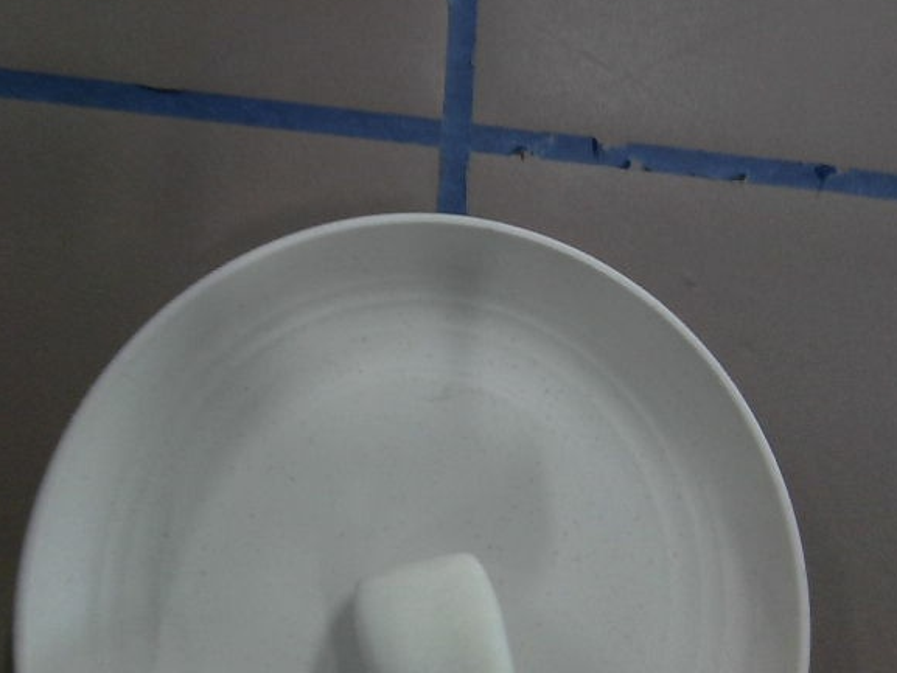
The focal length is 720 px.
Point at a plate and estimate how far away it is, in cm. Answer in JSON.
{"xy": [383, 392], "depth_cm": 21.5}
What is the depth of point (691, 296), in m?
0.24
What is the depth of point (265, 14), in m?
0.24
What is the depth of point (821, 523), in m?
0.22
